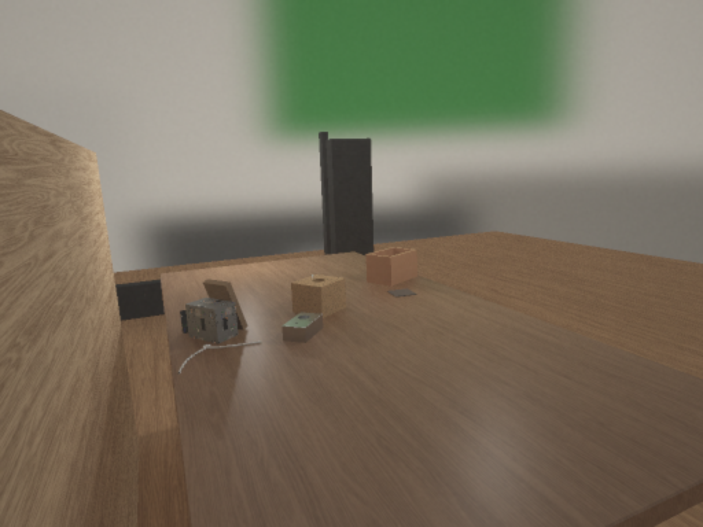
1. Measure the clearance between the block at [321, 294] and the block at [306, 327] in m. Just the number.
0.060
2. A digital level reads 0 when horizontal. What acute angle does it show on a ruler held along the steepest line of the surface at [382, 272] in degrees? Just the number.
90
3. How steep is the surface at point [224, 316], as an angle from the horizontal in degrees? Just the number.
90
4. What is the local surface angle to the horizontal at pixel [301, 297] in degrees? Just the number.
90
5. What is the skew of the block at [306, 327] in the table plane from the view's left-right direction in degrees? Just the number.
71
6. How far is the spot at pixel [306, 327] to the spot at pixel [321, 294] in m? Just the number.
0.152
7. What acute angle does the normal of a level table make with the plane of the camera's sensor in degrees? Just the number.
12
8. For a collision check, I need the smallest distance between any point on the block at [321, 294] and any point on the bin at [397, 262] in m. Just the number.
0.236
